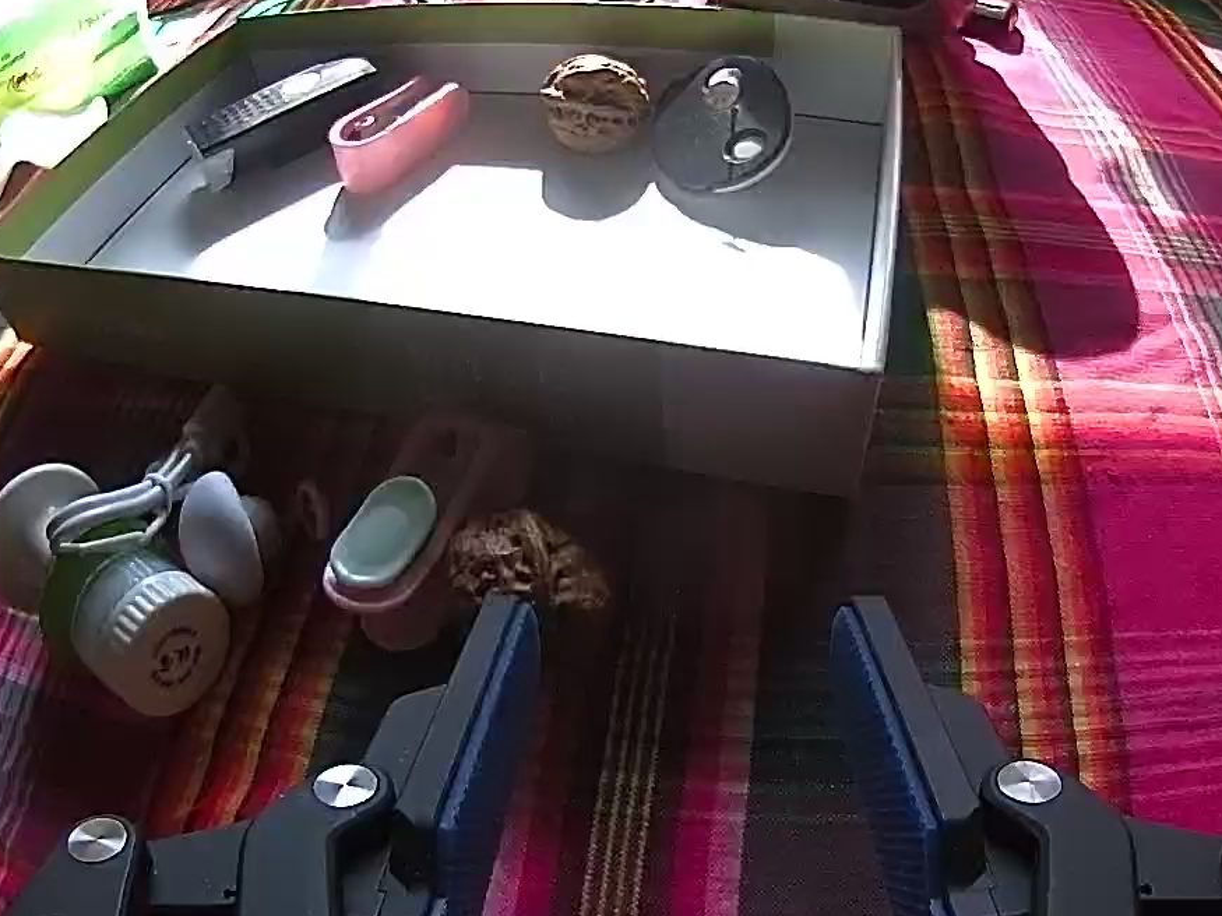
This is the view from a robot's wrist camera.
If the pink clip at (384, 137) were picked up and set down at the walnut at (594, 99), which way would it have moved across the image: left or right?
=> Right.
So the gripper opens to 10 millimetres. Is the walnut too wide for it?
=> Yep.
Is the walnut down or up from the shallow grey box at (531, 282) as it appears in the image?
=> Up.
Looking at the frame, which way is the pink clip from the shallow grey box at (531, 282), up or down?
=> Up.
